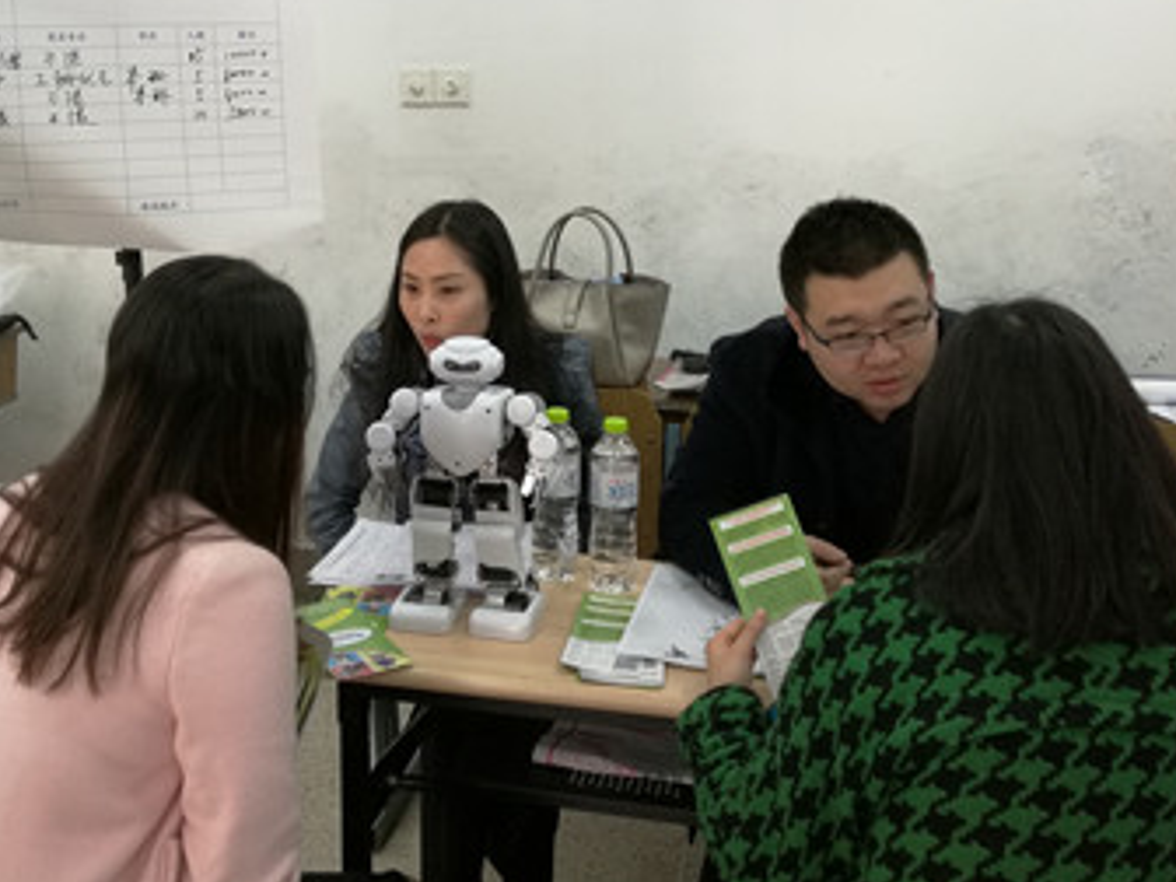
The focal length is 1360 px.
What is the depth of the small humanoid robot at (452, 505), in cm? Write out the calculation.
Edges: (466, 337), (446, 629)
True size ≈ 38.0 cm
Size in pixels = √((466 − 446)² + (629 − 337)²) = 293 px
Distance from the camera = focal length × true size / size in pixels = 1360 × 38.0 / 293 = 176.4 cm
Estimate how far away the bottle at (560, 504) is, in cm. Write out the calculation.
Edges: (556, 405), (556, 579)
True size ≈ 24.4 cm
Size in pixels = 579 − 405 = 174 px
Distance from the camera = focal length × true size / size in pixels = 1360 × 24.4 / 174 = 190.7 cm
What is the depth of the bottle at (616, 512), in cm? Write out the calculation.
Edges: (615, 415), (611, 586)
True size ≈ 23.7 cm
Size in pixels = √((615 − 611)² + (586 − 415)²) = 171 px
Distance from the camera = focal length × true size / size in pixels = 1360 × 23.7 / 171 = 188.5 cm
